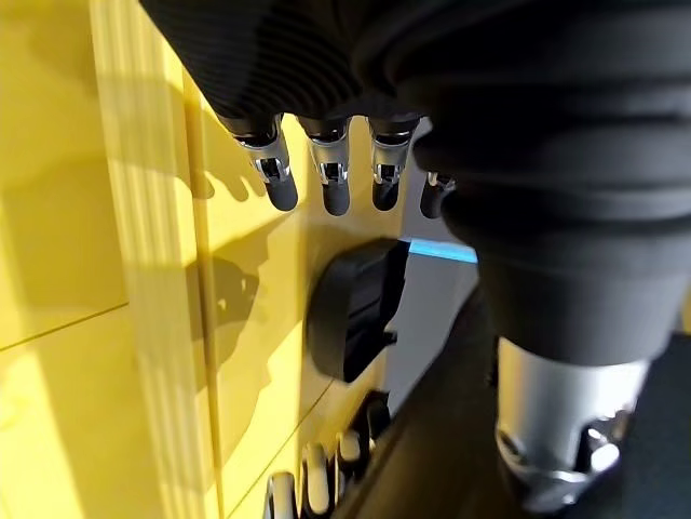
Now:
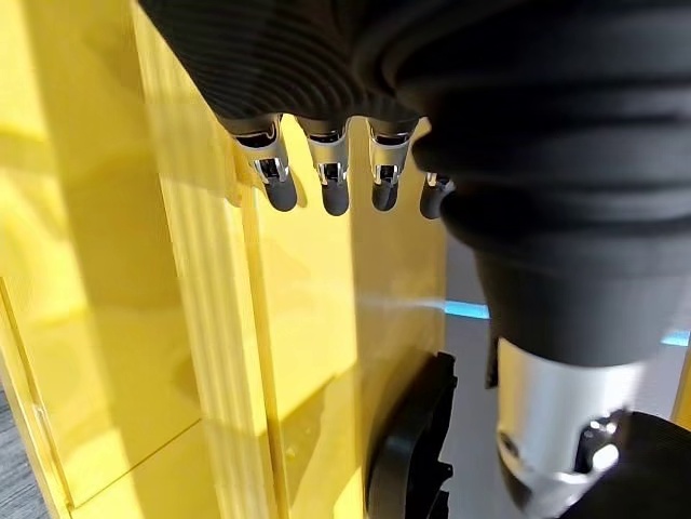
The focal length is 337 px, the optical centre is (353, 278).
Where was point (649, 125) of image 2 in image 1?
on the gripper
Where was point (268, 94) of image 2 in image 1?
on the gripper
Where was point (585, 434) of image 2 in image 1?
on the gripper
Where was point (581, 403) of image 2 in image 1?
on the gripper
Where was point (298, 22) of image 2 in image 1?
on the gripper
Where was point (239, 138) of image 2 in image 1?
on the gripper
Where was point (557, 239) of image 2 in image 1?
on the gripper
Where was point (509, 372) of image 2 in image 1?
on the gripper
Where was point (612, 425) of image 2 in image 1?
on the gripper
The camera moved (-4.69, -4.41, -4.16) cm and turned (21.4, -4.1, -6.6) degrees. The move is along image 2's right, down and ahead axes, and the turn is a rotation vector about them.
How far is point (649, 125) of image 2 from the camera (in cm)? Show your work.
Match in image 1: it moves with the camera, so can't triangulate
Depth by eye ≈ 4.1 cm
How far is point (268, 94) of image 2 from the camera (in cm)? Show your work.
Match in image 1: it moves with the camera, so can't triangulate
Depth by eye ≈ 8.3 cm
